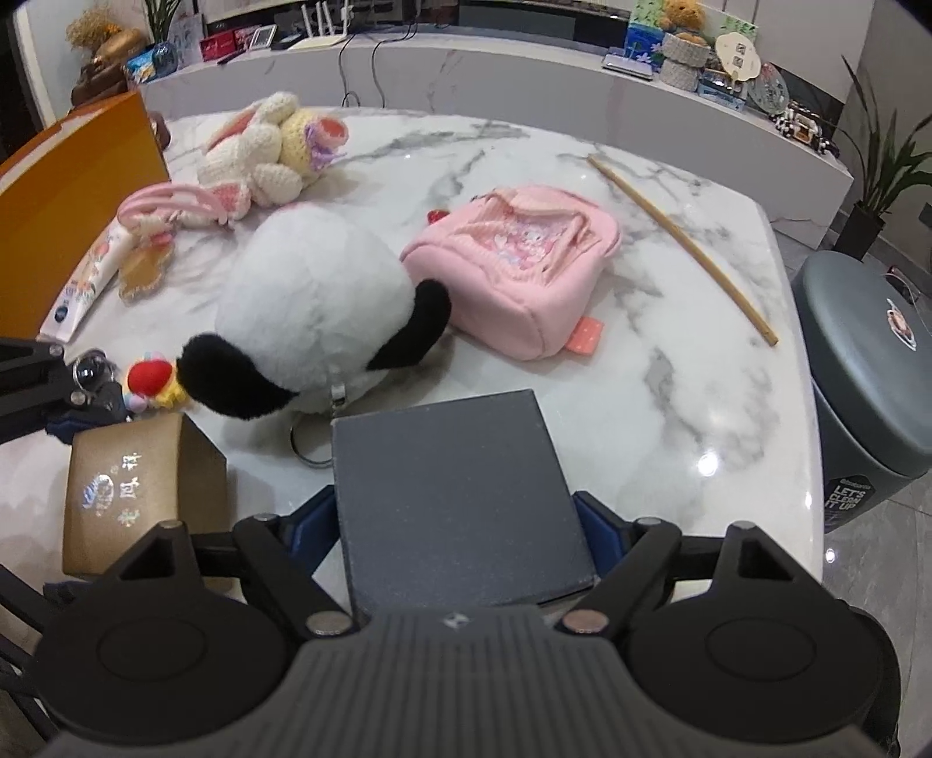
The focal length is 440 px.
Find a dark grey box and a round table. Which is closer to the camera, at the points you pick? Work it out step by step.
Dark grey box: pixel (455, 496), depth ≈ 12.3 cm
Round table: pixel (688, 374), depth ≈ 20.6 cm
Compare the depths: 12.3 < 20.6
Answer: dark grey box
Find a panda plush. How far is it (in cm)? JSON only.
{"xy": [315, 315], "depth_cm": 14.2}
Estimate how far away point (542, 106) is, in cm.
104.7
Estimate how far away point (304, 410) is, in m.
0.173
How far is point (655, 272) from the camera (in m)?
0.251
